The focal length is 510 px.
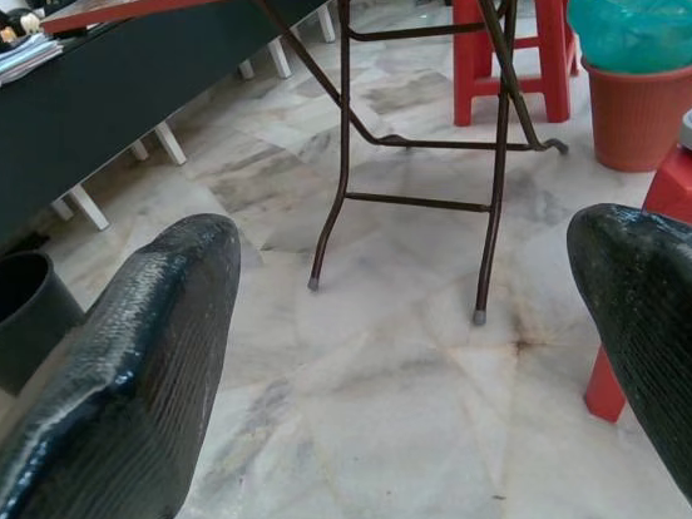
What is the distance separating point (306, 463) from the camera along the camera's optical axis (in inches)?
36.30

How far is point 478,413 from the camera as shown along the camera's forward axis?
2.974ft

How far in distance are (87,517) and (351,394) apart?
3.196ft

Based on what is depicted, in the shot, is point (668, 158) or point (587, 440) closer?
point (668, 158)

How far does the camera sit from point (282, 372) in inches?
43.04

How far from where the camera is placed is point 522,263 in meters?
1.140

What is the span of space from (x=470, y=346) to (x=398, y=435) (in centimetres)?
23.2

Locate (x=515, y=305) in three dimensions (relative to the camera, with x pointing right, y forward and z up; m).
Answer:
(0.350, 1.058, -0.095)

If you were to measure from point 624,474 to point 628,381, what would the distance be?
0.845 m

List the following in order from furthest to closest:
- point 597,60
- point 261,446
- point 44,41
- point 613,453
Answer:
1. point 44,41
2. point 597,60
3. point 261,446
4. point 613,453

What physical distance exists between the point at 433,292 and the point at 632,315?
108.1 centimetres

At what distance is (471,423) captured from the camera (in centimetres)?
89.6

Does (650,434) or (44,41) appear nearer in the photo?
(650,434)

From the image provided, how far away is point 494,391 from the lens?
0.927 metres

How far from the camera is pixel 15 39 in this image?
1.446 metres

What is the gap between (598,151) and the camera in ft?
4.279

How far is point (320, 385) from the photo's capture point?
1.041 meters

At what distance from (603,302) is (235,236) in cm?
6.8

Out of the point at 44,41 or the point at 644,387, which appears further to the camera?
the point at 44,41

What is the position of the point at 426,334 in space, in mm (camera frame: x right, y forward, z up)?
(167, 1066, -156)

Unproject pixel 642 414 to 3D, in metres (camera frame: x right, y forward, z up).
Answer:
(0.047, 0.080, -0.024)

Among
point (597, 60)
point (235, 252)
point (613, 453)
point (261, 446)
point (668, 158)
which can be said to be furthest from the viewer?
point (597, 60)

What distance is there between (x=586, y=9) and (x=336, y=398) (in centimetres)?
102.5
